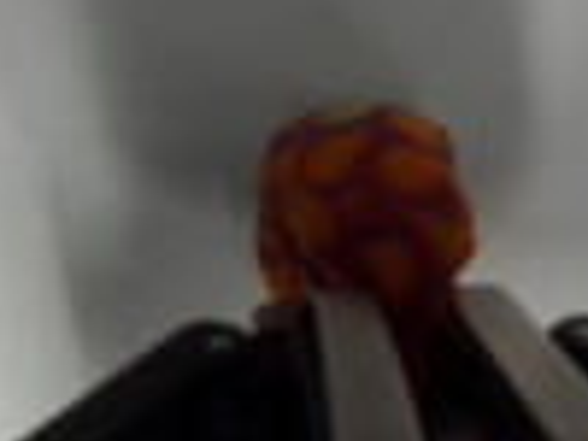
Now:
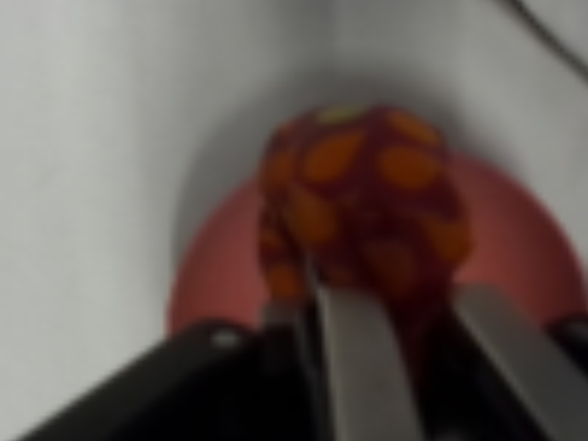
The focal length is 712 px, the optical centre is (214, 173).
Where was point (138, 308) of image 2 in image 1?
out of view
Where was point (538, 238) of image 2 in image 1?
out of view
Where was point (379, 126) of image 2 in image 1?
on the gripper
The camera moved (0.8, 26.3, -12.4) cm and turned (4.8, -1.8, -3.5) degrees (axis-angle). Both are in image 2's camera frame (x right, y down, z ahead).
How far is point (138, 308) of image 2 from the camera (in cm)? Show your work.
Match in image 1: out of view, so can't triangulate
Depth: about 36.2 cm
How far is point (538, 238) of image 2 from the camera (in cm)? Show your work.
Match in image 1: out of view, so can't triangulate
Depth: about 30.0 cm
